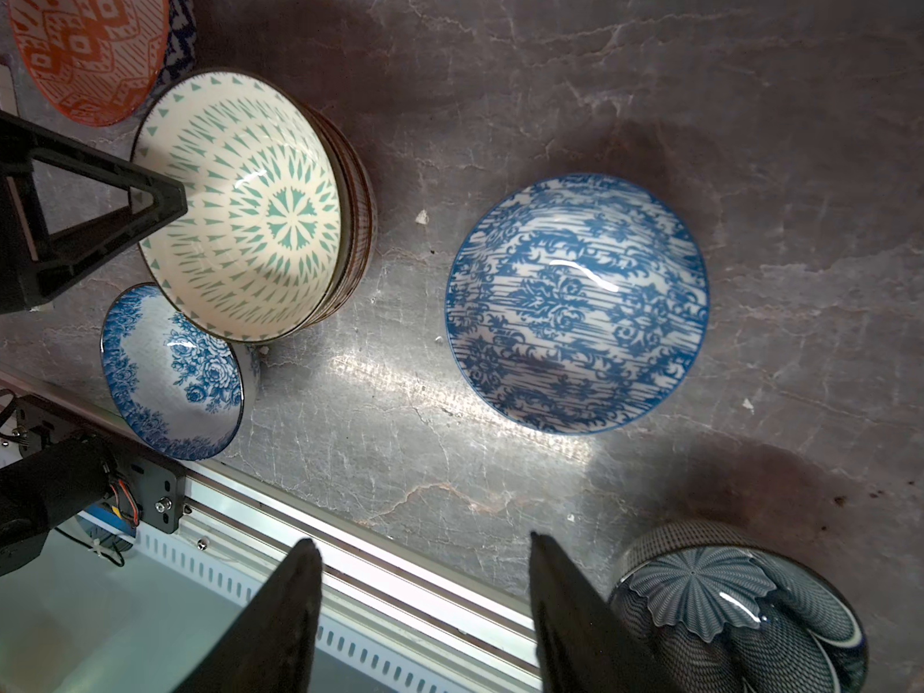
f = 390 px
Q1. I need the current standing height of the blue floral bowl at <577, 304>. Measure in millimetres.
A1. 54

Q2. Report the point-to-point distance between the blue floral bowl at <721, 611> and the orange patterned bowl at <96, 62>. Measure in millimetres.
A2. 525

